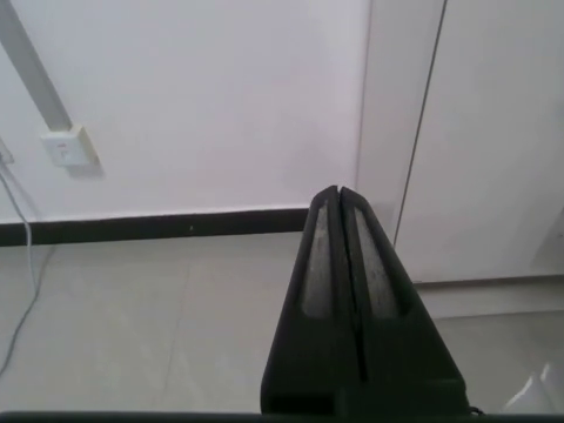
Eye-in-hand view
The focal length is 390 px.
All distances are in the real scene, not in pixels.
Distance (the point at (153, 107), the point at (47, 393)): 0.590 m.
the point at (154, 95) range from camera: 0.757 m.
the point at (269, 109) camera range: 0.779 m.
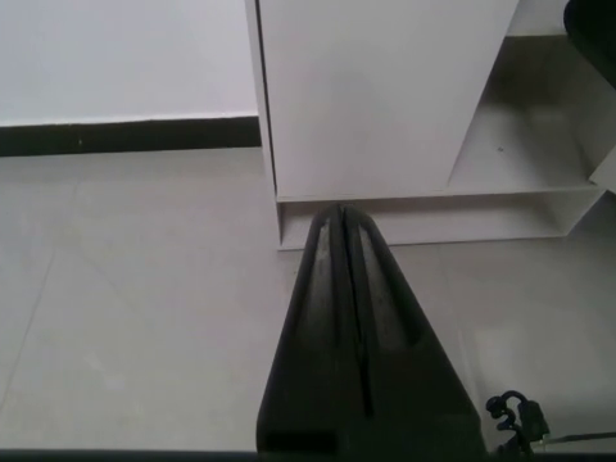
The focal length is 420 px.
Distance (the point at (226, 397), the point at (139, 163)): 0.529 m.
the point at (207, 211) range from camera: 0.827 m.
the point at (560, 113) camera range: 0.763 m.
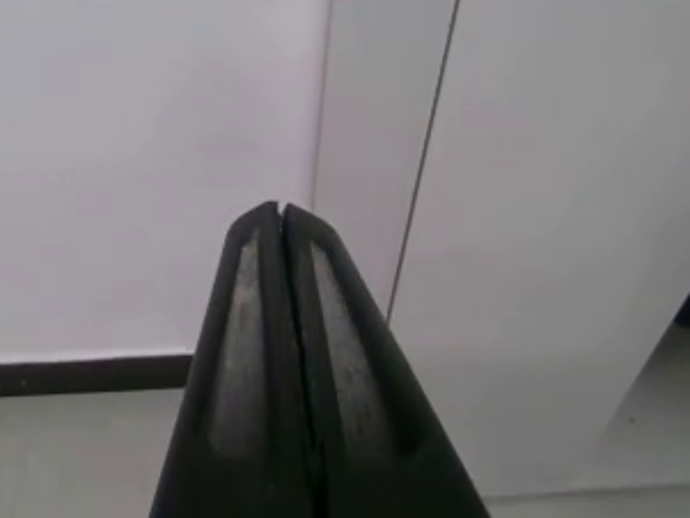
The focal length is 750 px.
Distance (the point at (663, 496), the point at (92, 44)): 0.972 m.
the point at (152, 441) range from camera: 1.047 m.
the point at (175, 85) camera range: 0.788 m.
